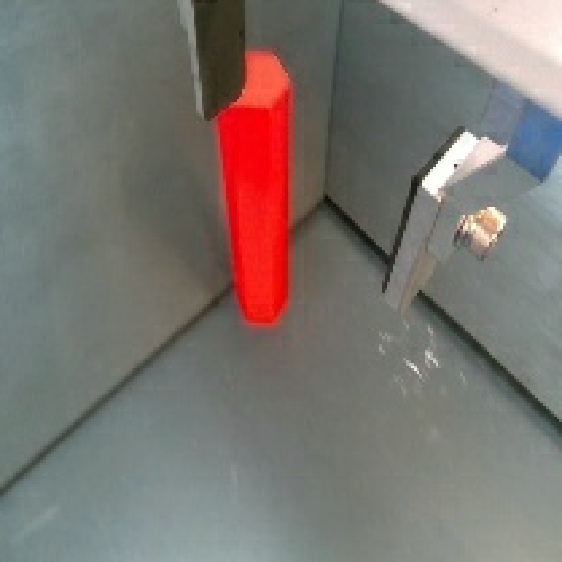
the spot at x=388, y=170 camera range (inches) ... 13.5
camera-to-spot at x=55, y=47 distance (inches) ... 10.4
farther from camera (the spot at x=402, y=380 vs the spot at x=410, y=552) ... spot at x=402, y=380
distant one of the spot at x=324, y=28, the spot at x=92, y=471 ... spot at x=324, y=28
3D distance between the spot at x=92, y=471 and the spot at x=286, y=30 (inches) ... 11.4
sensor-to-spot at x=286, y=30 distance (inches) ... 13.6
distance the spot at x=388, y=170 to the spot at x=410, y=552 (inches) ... 8.3
